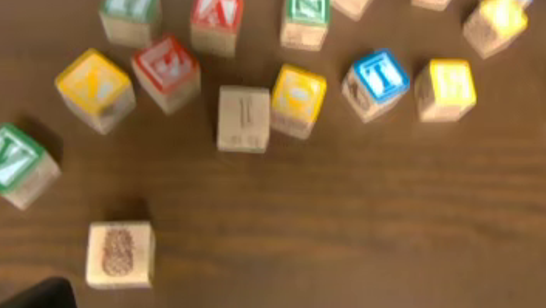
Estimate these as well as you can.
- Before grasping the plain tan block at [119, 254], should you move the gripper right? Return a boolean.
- false
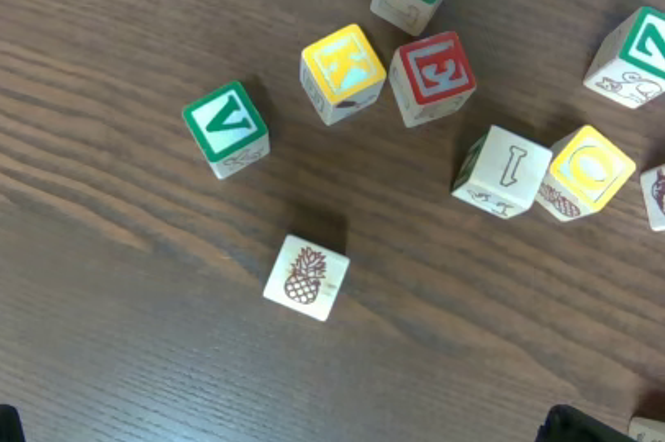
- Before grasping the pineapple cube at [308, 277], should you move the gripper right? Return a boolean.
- true
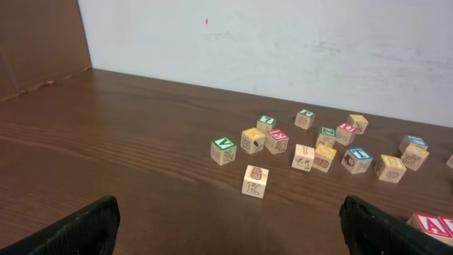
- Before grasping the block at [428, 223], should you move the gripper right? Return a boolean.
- true
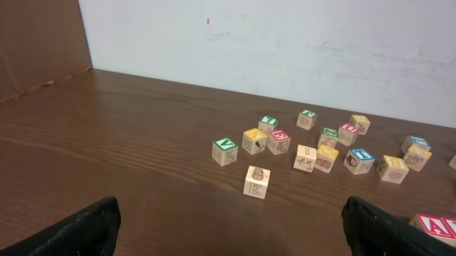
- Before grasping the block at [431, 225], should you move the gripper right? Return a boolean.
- true
